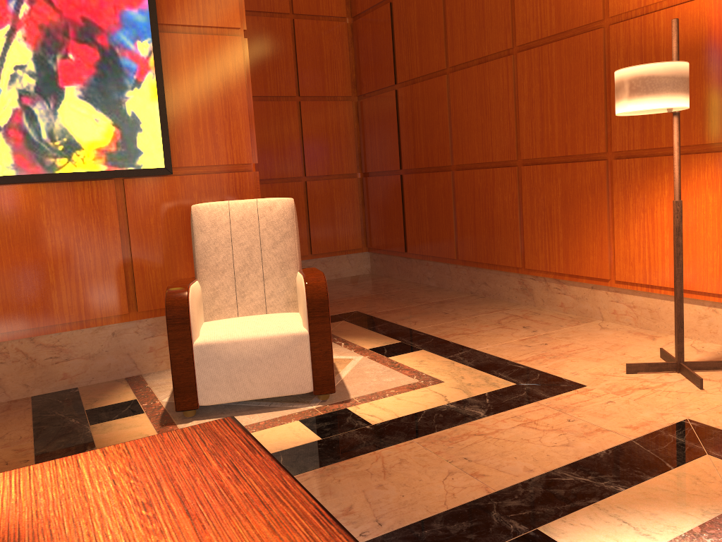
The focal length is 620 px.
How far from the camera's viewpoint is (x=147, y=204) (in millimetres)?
3524

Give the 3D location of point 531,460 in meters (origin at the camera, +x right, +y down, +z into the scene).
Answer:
(0.61, 0.76, 2.22)

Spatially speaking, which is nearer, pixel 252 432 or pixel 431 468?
pixel 431 468

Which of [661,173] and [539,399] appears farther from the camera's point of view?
[661,173]

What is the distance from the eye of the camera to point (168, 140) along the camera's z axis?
349 centimetres

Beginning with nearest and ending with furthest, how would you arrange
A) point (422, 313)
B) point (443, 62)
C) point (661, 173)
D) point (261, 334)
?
point (261, 334) → point (661, 173) → point (422, 313) → point (443, 62)

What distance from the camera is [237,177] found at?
12.4 feet

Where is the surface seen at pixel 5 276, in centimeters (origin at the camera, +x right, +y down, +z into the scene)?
(-183, 16, 321)

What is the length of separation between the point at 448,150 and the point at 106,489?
4533 millimetres

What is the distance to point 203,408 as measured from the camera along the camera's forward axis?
9.75ft

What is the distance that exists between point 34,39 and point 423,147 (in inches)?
130

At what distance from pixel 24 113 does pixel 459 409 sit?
2.58 metres

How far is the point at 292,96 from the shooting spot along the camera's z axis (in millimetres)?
6232

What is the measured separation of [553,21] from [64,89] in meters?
3.02

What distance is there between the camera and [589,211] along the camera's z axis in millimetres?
4041

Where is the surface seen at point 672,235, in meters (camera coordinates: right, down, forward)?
(1.77, -0.06, 3.54)

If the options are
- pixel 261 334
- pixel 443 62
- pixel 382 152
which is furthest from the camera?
pixel 382 152

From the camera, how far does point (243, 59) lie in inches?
147

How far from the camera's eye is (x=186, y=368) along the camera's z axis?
9.23ft

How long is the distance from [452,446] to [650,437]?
0.74m

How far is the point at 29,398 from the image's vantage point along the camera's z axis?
10.9 feet

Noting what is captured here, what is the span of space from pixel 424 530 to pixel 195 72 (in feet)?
9.17

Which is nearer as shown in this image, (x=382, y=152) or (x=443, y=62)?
(x=443, y=62)
